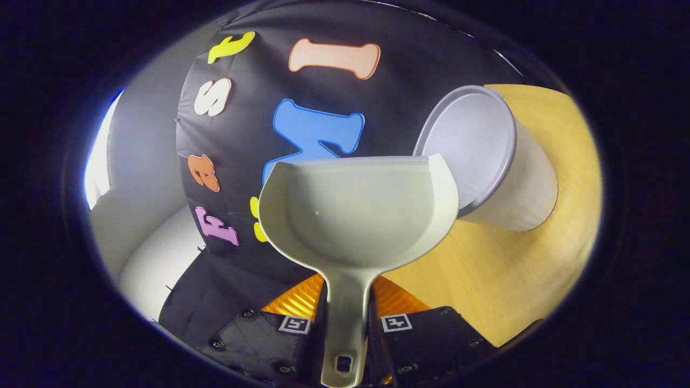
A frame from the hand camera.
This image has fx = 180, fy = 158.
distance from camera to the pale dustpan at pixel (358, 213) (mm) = 168
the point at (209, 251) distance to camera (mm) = 941
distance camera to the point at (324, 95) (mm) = 455
